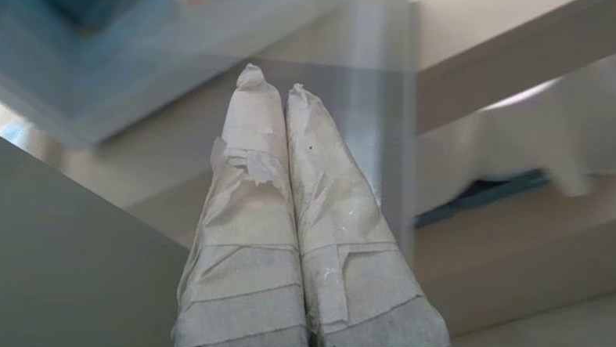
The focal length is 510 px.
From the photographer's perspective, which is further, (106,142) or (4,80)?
(106,142)

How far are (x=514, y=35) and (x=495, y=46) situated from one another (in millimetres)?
15

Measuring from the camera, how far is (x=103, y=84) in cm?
52.3

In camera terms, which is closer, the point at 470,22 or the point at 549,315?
the point at 470,22

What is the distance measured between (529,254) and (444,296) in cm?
16.4

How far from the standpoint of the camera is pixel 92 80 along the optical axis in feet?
1.756

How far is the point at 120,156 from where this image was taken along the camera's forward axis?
0.532 metres

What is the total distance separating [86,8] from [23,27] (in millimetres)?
77

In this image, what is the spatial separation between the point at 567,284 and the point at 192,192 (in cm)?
77.9

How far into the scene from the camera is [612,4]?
0.416 meters

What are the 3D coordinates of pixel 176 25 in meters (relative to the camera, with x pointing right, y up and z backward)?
(-0.138, 0.154, -0.509)

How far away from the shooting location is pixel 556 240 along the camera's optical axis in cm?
81.4

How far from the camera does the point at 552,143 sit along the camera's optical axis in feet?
2.304

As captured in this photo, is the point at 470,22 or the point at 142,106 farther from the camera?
the point at 142,106

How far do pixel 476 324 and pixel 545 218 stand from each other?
0.370 m

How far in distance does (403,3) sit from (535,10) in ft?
0.332

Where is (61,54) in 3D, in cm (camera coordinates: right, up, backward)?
(-27.5, 13.2, -52.9)

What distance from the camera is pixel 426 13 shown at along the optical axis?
0.448m

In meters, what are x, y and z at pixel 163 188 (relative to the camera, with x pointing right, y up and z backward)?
(-0.143, -0.015, -0.490)

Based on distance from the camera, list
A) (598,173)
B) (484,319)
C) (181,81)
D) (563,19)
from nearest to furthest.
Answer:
(563,19) < (181,81) < (598,173) < (484,319)

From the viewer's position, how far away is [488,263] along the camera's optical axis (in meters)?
0.842

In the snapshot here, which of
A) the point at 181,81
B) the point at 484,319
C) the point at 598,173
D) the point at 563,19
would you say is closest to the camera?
the point at 563,19

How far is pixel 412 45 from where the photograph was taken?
439mm
